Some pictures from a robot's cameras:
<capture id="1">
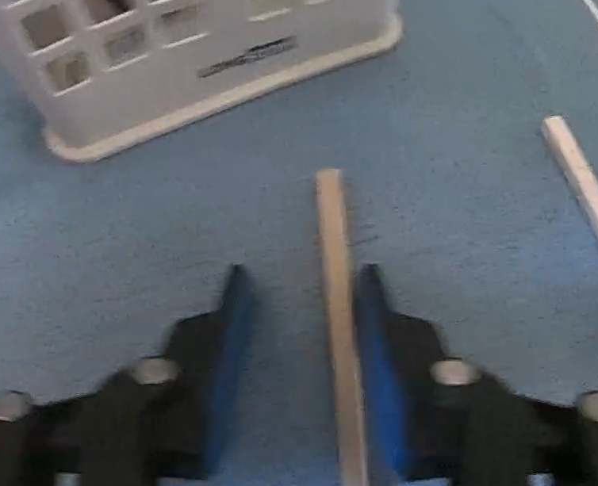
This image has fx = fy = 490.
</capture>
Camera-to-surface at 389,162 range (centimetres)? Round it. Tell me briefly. The camera is 13 centimetres from the surface at 389,162.
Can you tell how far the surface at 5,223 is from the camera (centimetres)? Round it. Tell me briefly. The depth is 12 centimetres.
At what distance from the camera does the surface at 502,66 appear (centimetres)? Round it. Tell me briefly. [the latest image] 14 centimetres, roughly.
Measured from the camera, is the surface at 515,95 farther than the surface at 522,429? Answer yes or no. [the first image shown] yes
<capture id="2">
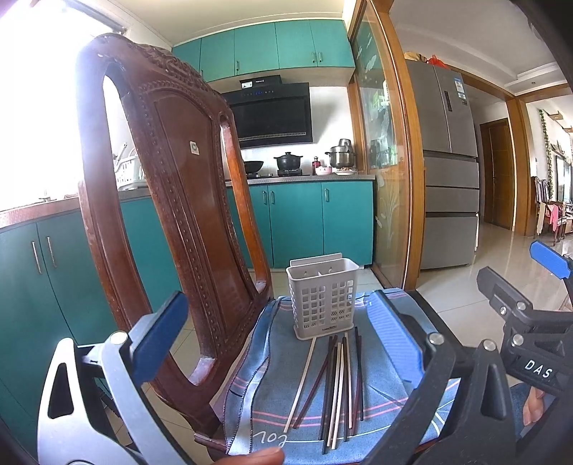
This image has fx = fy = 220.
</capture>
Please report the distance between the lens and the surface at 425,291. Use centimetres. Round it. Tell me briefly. That's 126 centimetres.
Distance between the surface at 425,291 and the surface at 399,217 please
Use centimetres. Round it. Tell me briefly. approx 60 centimetres
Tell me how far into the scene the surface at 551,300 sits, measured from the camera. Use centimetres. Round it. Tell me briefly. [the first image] Close to 12 centimetres.
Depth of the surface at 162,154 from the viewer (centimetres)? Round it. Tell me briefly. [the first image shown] I'd say 13 centimetres.
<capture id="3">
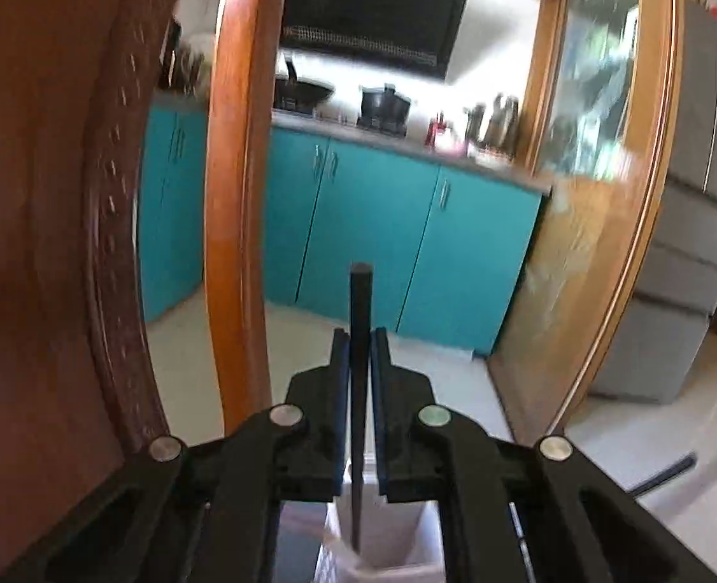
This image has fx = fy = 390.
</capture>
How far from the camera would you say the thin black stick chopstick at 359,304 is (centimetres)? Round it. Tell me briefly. Roughly 11 centimetres.
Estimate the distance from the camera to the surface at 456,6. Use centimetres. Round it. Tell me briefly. 130 centimetres.
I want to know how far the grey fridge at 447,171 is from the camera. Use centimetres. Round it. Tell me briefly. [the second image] Looks like 131 centimetres.
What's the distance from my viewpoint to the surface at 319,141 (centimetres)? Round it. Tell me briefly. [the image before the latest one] That's 203 centimetres.
